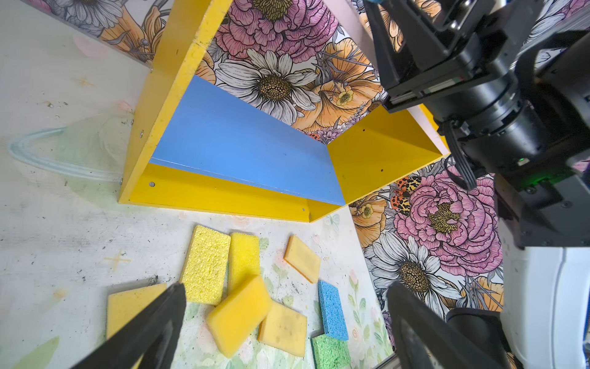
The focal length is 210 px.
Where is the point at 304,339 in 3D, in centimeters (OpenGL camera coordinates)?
(3.8, -33.4, -45.6)

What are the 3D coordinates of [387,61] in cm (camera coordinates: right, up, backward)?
(8.9, 9.6, -18.4)

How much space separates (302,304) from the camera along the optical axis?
1.699 ft

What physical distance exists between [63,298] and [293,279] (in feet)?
1.362

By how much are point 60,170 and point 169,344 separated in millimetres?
384

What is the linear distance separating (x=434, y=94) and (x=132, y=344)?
0.758 feet

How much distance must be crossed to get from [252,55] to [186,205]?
0.404 meters

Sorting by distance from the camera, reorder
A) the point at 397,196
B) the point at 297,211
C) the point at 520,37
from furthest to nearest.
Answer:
the point at 397,196, the point at 297,211, the point at 520,37

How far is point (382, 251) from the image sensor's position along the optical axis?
2.831 ft

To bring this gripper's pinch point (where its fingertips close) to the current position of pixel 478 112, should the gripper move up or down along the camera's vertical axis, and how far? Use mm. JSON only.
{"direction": "up", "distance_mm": 102}

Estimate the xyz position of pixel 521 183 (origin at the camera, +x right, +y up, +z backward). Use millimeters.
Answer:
(211, -5, -186)

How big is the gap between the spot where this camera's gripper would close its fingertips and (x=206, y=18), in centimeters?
18.6

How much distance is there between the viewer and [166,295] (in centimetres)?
8.1

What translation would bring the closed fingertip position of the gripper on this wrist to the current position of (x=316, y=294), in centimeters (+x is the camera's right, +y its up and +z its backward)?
(8.1, -24.7, -47.3)

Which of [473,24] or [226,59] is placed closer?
[473,24]

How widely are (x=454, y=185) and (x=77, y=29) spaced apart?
1.125 m

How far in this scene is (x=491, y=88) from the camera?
6.36 inches

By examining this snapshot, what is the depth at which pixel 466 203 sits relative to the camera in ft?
2.309

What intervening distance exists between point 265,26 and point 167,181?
413mm

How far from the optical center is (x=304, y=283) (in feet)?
1.806

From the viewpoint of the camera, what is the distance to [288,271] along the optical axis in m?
0.531

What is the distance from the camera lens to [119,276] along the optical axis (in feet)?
1.010

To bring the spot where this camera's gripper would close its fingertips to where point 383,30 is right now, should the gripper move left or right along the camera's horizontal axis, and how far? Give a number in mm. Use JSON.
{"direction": "right", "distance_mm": 83}

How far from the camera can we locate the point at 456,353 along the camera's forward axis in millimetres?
61

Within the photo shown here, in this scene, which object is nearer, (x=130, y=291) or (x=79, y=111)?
(x=130, y=291)

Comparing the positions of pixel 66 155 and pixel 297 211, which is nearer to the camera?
pixel 66 155

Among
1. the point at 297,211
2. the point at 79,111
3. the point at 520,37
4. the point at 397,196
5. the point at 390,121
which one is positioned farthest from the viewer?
the point at 397,196
